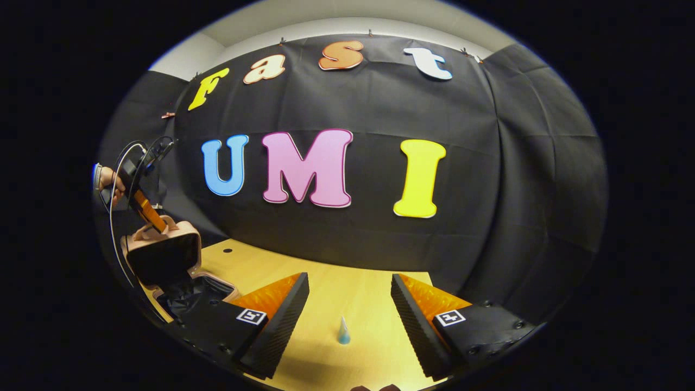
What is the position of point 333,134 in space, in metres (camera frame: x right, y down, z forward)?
(-0.055, -0.268, 0.580)

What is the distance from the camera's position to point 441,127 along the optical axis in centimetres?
51.8

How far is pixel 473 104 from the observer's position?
0.468 m

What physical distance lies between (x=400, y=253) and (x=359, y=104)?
673 mm

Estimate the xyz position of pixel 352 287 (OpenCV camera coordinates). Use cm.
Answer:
(1.6, 37.0, 57.5)

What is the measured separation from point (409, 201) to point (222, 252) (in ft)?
3.117

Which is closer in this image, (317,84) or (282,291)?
(282,291)

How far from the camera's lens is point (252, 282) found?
535 millimetres

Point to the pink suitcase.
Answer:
[163,255]

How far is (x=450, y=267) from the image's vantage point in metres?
0.621

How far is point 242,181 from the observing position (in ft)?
2.194

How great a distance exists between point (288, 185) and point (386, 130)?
0.437m

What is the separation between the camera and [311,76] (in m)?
0.546

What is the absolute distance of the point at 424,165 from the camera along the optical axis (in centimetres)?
55.7

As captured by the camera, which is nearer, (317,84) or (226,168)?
(317,84)

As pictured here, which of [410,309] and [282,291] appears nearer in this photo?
[410,309]

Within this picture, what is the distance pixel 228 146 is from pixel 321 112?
47.4cm

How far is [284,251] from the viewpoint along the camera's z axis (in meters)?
0.751
